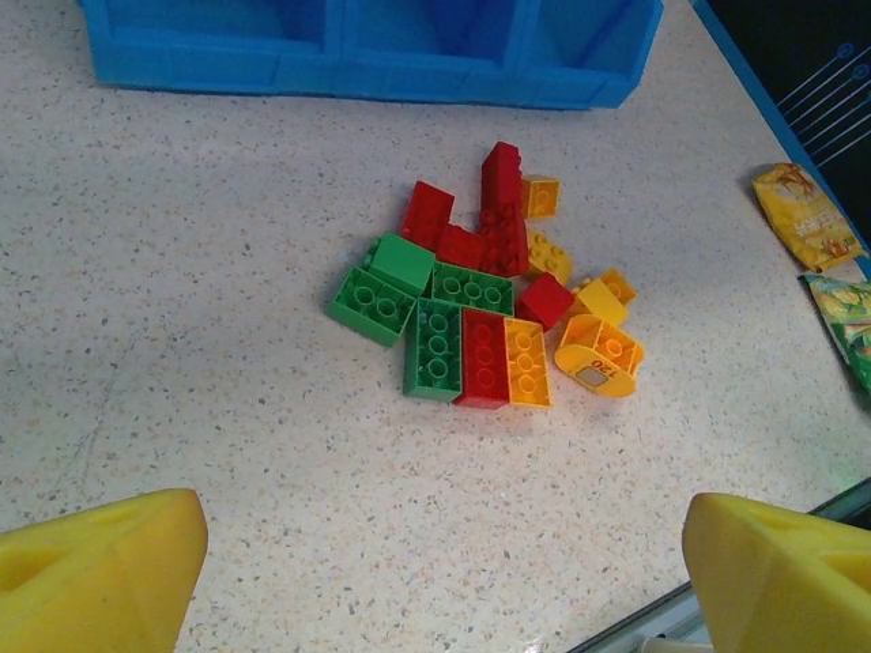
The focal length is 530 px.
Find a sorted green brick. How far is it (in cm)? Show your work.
Position in the image: (433, 343)
Edge pixels: (432, 399), (438, 300)
Span in pixels = √((438 - 432)² + (399 - 300)²) = 99 px
True span ≈ 6.7 cm
Depth = focal length × true span / span in pixels = 530 × 6.7 / 99 = 35.9 cm
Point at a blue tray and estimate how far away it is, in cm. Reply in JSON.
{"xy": [515, 53], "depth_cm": 43.1}
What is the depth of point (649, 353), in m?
0.445
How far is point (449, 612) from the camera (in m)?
0.299
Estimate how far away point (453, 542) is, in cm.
31.6
